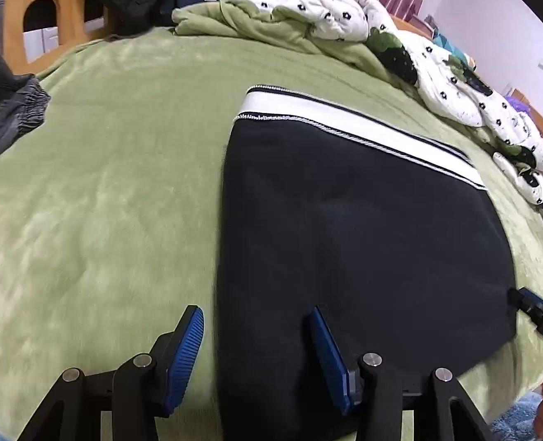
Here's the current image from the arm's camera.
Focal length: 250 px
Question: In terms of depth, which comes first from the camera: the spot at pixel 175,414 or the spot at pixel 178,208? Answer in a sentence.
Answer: That's the spot at pixel 175,414.

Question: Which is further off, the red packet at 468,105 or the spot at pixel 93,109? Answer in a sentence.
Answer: There isn't a red packet in this view.

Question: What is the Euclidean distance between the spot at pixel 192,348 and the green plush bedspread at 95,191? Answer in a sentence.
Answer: I'd say 163 millimetres.

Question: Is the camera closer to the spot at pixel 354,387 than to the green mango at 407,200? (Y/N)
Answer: I can't find the green mango in this picture.

